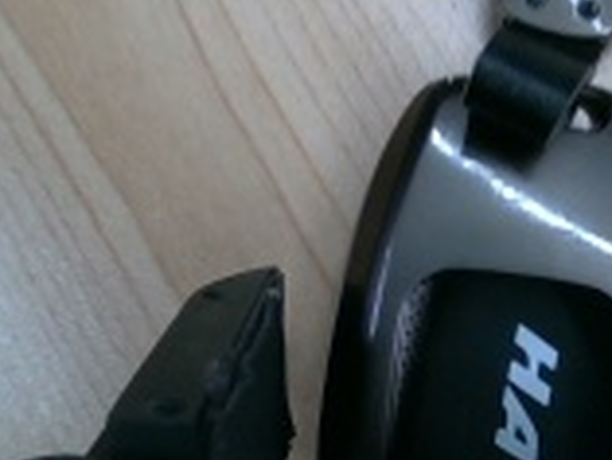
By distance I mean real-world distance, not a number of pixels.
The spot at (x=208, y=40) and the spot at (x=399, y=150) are 0.045 meters apart.
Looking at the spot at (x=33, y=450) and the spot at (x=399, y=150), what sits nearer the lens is the spot at (x=399, y=150).
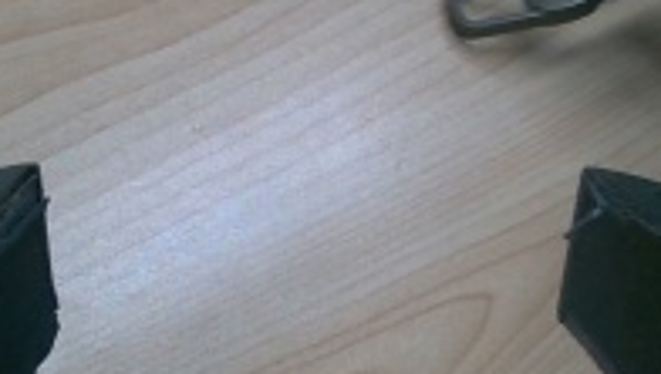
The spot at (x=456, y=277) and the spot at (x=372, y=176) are 0.034 meters apart.
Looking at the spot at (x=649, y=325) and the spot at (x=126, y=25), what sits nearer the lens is the spot at (x=649, y=325).
